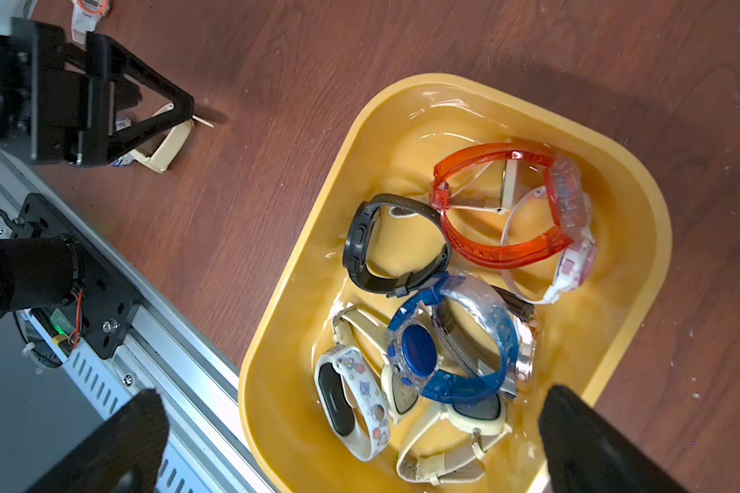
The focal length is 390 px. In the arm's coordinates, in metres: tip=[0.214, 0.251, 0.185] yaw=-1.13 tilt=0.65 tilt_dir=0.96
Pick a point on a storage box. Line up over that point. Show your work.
Storage box: pixel (437, 113)
Where the gripper would land: (448, 301)
Offset right in the picture: about -0.004 m
Offset up in the picture: about 0.113 m
Picture right, in the arm's axes = (cos(yaw), sin(yaw)) = (cos(-1.13), sin(-1.13)) = (0.427, -0.904)
Picture up, in the arm's axes = (-sin(yaw), cos(yaw)) = (0.904, 0.427)
Move = offset right * picture right + offset up * picture up = -0.004 * (0.427, -0.904) + 0.113 * (0.904, 0.427) = (0.100, 0.052) m
New position = tip + move = (0.214, 0.251) + (0.100, 0.052) = (0.314, 0.303) m
Length of the move = sqrt(0.100^2 + 0.052^2) = 0.113 m
Lined up before moving (within 0.02 m)? 0.113 >= 0.02, so no
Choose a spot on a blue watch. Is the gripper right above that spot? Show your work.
Blue watch: pixel (410, 342)
Where the gripper would land: (448, 301)
Offset right in the picture: about -0.021 m
Offset up in the picture: about -0.022 m
Picture right, in the arm's axes = (cos(yaw), sin(yaw)) = (cos(-1.13), sin(-1.13)) = (0.427, -0.904)
Picture up, in the arm's axes = (-sin(yaw), cos(yaw)) = (0.904, 0.427)
Move = offset right * picture right + offset up * picture up = -0.021 * (0.427, -0.904) + (-0.022) * (0.904, 0.427) = (-0.029, 0.010) m
New position = tip + move = (0.214, 0.251) + (-0.029, 0.010) = (0.185, 0.261) m
Length of the move = sqrt((-0.029)^2 + 0.010^2) = 0.031 m
Lined up (within 0.02 m)? 0.031 >= 0.02, so no
